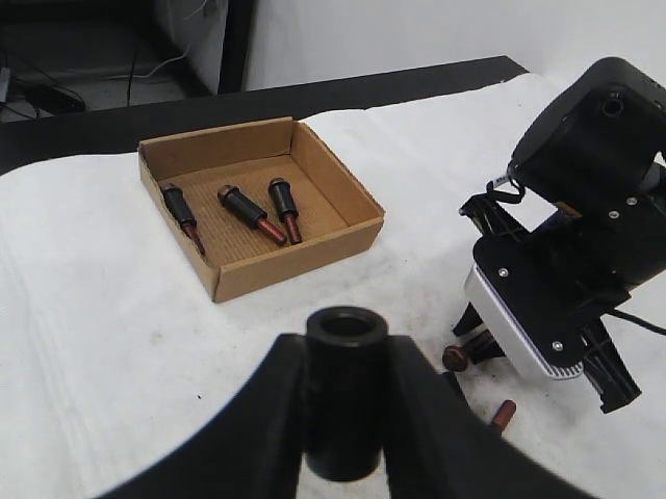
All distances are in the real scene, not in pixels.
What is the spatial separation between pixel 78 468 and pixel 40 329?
0.10 metres

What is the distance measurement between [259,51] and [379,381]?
154.2 cm

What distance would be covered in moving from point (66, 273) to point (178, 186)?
12.4 centimetres

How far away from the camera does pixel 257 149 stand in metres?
0.50

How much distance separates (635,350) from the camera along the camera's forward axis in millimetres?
441

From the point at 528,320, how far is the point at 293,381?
8.04 inches

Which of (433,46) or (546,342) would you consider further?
(433,46)

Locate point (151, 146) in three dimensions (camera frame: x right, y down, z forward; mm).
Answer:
(-152, -68, 430)

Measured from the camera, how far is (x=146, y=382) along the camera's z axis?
1.061 ft

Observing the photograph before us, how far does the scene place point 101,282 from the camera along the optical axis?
36.8 cm

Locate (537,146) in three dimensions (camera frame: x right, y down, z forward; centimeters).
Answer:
(9.8, -3.9, 24.9)

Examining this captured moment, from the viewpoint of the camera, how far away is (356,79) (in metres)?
0.69

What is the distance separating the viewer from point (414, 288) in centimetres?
43.4

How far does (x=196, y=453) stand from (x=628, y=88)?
0.753 feet

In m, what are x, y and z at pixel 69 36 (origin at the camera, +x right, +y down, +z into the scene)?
(-1.001, -0.721, 1.964)

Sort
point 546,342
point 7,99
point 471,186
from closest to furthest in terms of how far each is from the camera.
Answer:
point 546,342 < point 471,186 < point 7,99

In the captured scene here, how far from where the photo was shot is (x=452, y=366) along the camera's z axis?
0.37m

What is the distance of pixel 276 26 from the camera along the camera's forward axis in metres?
1.41

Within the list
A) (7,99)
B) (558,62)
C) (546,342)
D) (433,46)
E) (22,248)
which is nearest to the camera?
(546,342)

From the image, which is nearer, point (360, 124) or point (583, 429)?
point (583, 429)

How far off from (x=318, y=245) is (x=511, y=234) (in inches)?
5.54

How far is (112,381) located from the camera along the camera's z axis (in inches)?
12.56

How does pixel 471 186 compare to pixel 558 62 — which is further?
pixel 558 62
